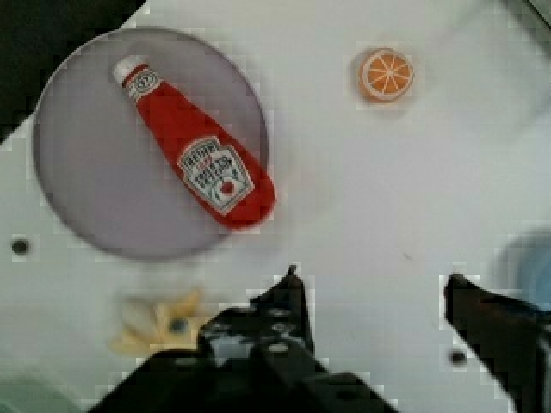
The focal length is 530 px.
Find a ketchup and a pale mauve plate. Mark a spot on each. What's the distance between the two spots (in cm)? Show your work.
Ketchup: at (200, 145), depth ~ 49.3 cm
Pale mauve plate: at (90, 172), depth ~ 53.3 cm
Offset in the image plane ~ 11.8 cm
Depth offset = 53.3 - 49.3 = 4.0 cm
Distance = sqrt(offset in the image plane**2 + depth offset**2) = sqrt(11.8**2 + 4.0**2) = 12.5 cm
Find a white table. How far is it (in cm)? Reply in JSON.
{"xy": [384, 172], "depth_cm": 55.3}
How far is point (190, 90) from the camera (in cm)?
53.3
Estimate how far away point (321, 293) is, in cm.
54.9
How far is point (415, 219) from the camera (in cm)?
55.5
